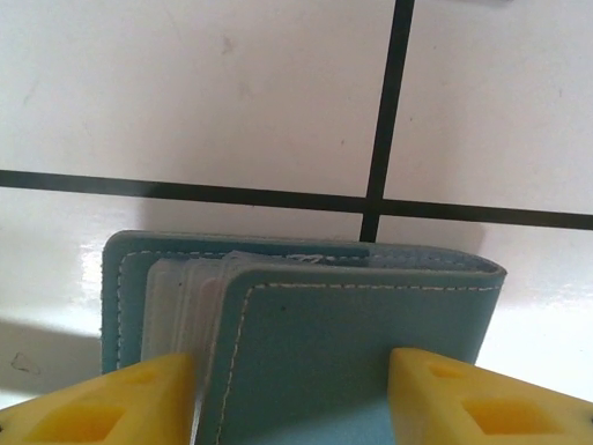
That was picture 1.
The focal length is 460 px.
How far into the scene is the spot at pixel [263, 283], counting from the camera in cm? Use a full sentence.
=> The spot at pixel [263, 283] sits 8.7cm from the camera.
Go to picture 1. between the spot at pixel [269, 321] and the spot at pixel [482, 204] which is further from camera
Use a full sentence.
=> Comparing how far the spot at pixel [269, 321] and the spot at pixel [482, 204] are from the camera, the farther is the spot at pixel [482, 204].
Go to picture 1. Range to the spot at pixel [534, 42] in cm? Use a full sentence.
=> The spot at pixel [534, 42] sits 9.7cm from the camera.
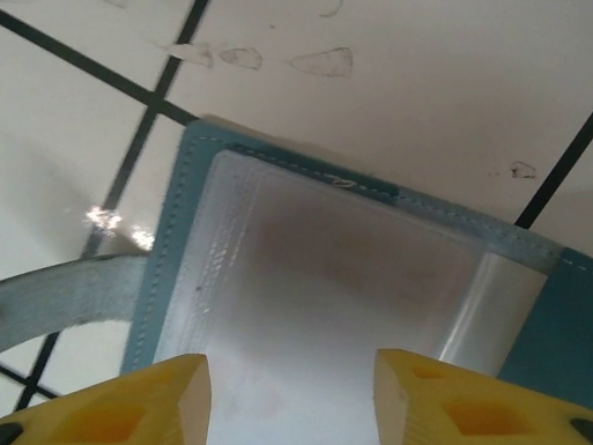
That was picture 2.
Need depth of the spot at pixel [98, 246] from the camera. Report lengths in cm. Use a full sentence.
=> The spot at pixel [98, 246] has a depth from the camera of 13.1cm.
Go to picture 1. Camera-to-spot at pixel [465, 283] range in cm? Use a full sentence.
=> The photo places the spot at pixel [465, 283] at a depth of 9.6cm.
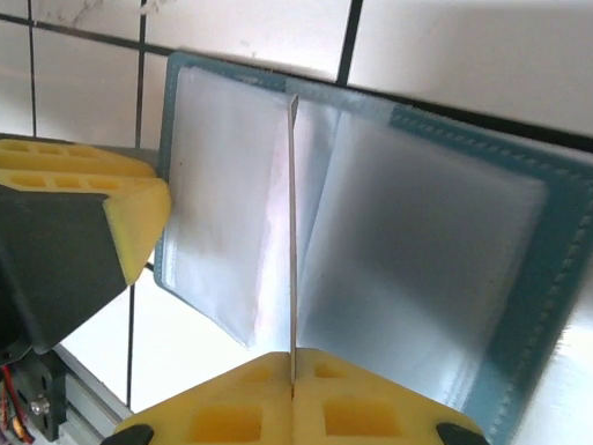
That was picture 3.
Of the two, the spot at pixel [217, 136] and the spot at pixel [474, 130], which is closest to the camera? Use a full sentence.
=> The spot at pixel [217, 136] and the spot at pixel [474, 130] differ in depth, and the closer of them is the spot at pixel [474, 130].
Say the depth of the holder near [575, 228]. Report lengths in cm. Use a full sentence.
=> The distance from the camera to the holder near [575, 228] is 10.8cm.
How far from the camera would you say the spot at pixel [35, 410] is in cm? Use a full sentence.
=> The scene depth at the spot at pixel [35, 410] is 31.8cm.
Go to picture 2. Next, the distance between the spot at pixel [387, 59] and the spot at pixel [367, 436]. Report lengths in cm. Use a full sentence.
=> The straight-line distance between the spot at pixel [387, 59] and the spot at pixel [367, 436] is 10.1cm.
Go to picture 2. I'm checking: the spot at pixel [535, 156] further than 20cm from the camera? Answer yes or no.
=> No
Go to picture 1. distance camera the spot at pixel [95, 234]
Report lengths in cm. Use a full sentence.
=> The distance from the camera to the spot at pixel [95, 234] comes out to 10.5cm.
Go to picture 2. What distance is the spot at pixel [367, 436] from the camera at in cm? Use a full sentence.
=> The photo places the spot at pixel [367, 436] at a depth of 12.8cm.
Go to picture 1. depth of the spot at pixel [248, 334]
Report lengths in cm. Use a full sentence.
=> In camera coordinates, the spot at pixel [248, 334] has a depth of 8.8cm.
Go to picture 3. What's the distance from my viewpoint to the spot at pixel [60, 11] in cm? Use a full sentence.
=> The camera sees the spot at pixel [60, 11] at a depth of 22.0cm.
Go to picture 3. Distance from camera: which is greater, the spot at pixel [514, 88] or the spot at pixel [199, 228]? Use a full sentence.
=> Between the spot at pixel [514, 88] and the spot at pixel [199, 228], the greater distance from the camera belongs to the spot at pixel [199, 228].
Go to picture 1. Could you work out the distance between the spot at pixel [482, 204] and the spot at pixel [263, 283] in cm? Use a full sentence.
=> The estimated distance from the spot at pixel [263, 283] to the spot at pixel [482, 204] is 5.7cm.
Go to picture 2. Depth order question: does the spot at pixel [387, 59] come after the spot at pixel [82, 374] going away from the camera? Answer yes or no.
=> No
